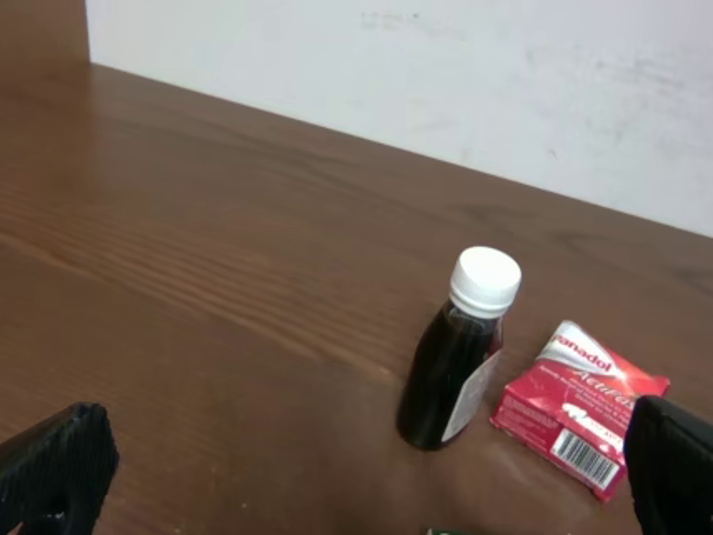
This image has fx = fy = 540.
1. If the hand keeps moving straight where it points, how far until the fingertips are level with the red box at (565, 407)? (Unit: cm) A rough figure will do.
15
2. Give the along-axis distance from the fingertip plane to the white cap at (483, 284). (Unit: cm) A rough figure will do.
13
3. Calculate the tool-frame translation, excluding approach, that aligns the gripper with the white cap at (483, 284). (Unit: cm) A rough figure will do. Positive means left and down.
-6, 5
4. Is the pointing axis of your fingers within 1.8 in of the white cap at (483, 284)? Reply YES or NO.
NO
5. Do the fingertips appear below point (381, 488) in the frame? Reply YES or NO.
NO
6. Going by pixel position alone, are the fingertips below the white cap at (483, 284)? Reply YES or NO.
YES
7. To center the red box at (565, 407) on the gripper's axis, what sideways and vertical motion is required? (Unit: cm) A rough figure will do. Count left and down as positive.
-11, 14
